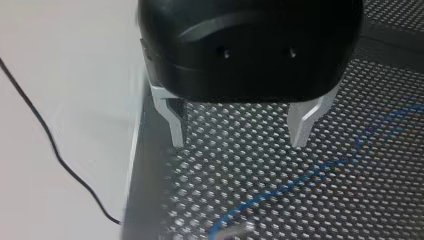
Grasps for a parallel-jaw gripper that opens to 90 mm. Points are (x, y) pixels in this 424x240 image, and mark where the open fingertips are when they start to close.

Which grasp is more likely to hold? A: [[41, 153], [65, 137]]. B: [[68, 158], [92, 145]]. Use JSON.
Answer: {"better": "A", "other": "misses"}

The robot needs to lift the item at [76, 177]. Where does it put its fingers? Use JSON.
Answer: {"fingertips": [[45, 161], [71, 148]]}

